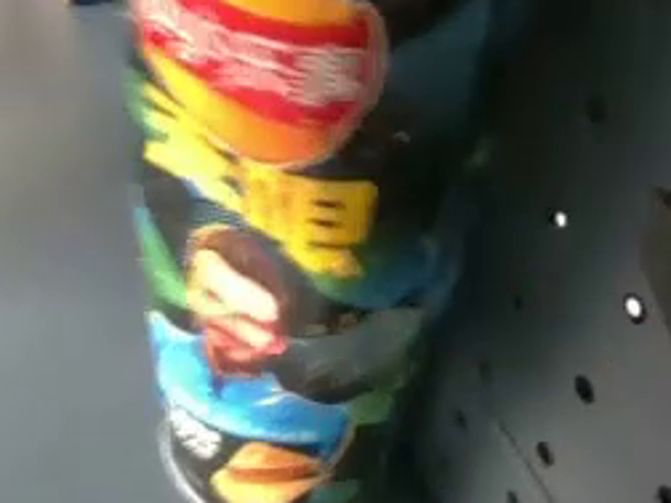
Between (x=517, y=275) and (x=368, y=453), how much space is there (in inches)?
2.70

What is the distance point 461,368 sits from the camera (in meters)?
0.23

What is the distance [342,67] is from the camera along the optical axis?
0.14m

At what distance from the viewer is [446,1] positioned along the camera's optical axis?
13.4 cm

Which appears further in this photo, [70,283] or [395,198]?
[70,283]

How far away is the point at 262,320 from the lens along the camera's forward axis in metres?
0.18

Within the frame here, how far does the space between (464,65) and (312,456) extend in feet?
0.38

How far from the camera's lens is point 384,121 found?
147 millimetres

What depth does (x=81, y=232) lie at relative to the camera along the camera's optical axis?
1.091 feet

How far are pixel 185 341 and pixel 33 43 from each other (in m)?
0.25

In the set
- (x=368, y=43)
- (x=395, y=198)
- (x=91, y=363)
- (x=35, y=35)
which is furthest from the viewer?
(x=35, y=35)

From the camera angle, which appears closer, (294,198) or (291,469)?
(294,198)

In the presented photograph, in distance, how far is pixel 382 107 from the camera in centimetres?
14.4

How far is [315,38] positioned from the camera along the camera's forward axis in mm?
132

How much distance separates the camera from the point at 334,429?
21.4cm

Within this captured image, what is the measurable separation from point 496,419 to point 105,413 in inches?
5.23

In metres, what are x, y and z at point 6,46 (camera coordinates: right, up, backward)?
(-0.155, 0.096, -0.393)

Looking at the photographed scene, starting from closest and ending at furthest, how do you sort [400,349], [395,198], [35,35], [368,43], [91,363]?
[368,43] < [395,198] < [400,349] < [91,363] < [35,35]

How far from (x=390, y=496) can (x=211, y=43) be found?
181 mm

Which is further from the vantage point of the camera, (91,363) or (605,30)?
(91,363)

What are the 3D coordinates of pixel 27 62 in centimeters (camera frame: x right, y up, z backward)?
(-14.2, 8.7, -38.7)

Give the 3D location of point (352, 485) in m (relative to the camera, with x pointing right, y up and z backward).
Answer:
(0.004, -0.065, -0.244)

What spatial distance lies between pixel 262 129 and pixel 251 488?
123 millimetres
